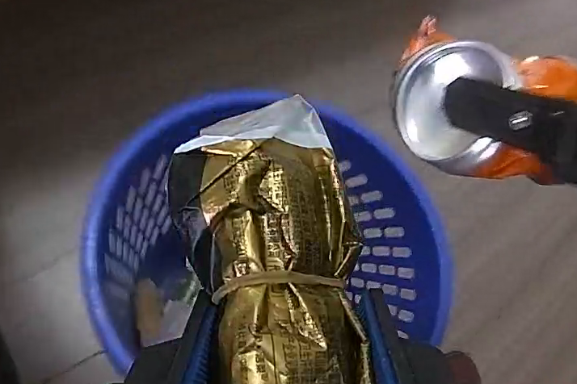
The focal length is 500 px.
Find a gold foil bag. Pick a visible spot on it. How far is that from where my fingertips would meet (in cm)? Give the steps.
Where the fingertips would meet: pixel (290, 319), depth ~ 13.1 cm
Gold foil bag: pixel (259, 203), depth ~ 11.0 cm
Forward = object depth - fingertip depth = 11.0 - 13.1 = -2.1 cm
Right of the fingertips ~ -0.7 cm
Down from the fingertips ~ -3.2 cm
Straight-line distance = sqrt(forward**2 + right**2 + down**2) = sqrt((-2.1)**2 + (-0.7)**2 + (-3.2)**2) = 3.9 cm
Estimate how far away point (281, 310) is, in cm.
10.0
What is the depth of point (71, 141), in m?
0.59
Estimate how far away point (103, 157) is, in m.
0.59
